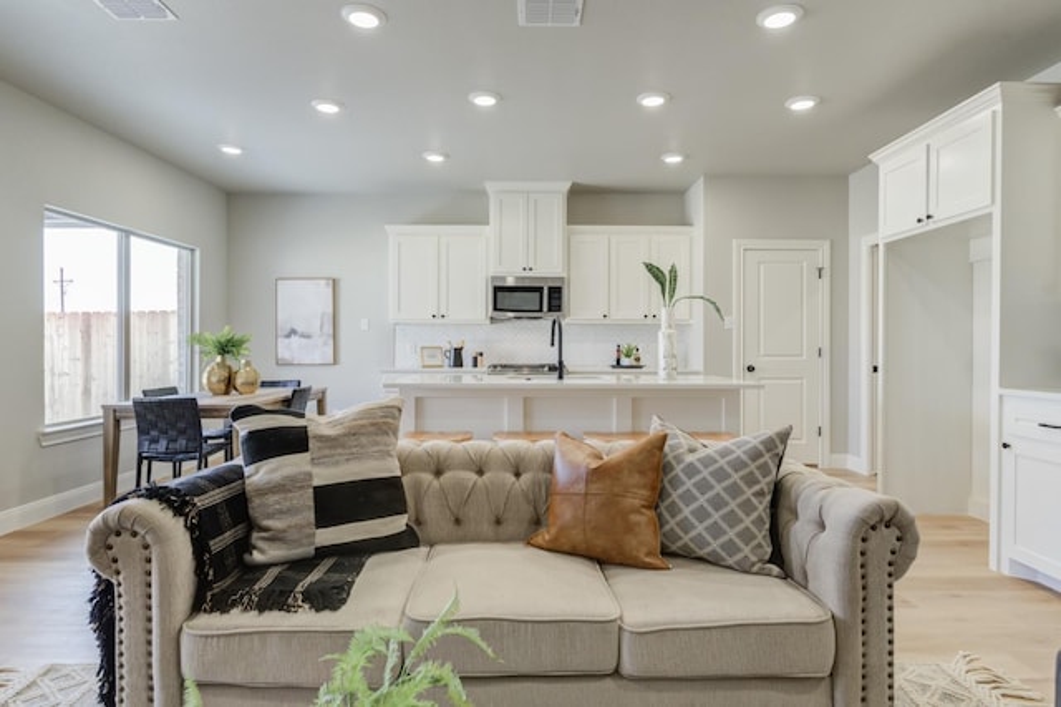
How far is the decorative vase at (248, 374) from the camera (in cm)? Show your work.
Endpoints: (246, 358), (246, 395)
Real span: about 25.4 cm
Span in the image = 395 - 358 = 37 px
Focal length: about 610 px
Depth = focal length * real span / span in the image = 610 * 25.4 / 37 = 418.8 cm
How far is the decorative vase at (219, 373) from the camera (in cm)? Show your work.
Endpoints: (217, 356), (217, 395)
Real span: about 27.0 cm
Span in the image = 395 - 356 = 39 px
Depth = focal length * real span / span in the image = 610 * 27.0 / 39 = 422.3 cm
